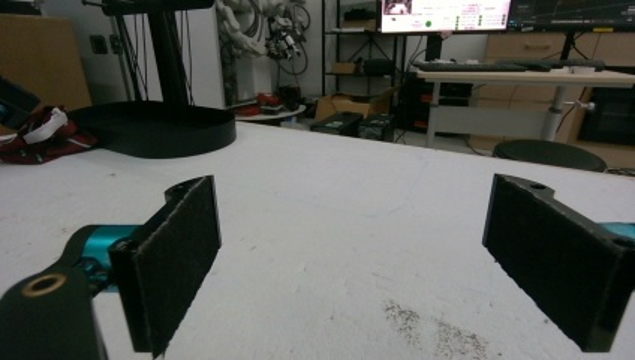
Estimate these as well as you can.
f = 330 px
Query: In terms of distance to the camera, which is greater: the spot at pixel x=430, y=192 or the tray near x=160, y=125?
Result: tray near x=160, y=125
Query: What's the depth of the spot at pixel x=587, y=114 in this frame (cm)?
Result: 214.7
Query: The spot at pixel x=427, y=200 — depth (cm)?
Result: 29.2
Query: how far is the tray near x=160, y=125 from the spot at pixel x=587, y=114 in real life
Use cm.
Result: 264.3
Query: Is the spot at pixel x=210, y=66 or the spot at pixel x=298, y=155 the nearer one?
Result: spot at pixel x=298, y=155
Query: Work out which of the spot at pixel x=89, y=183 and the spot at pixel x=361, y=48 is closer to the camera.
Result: spot at pixel x=89, y=183
